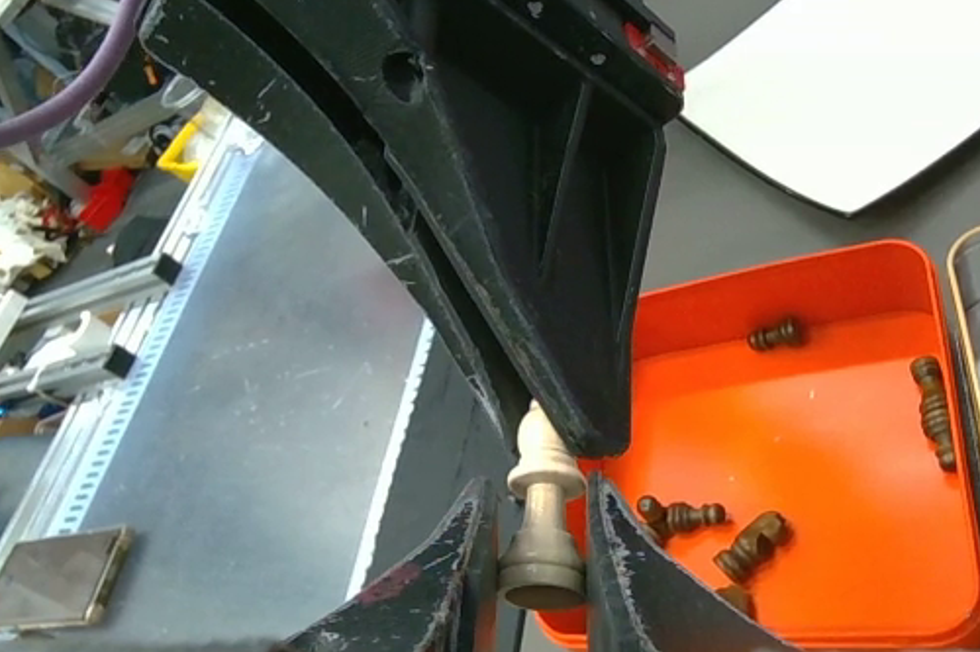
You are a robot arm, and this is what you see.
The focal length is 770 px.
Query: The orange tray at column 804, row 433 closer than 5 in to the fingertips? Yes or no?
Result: no
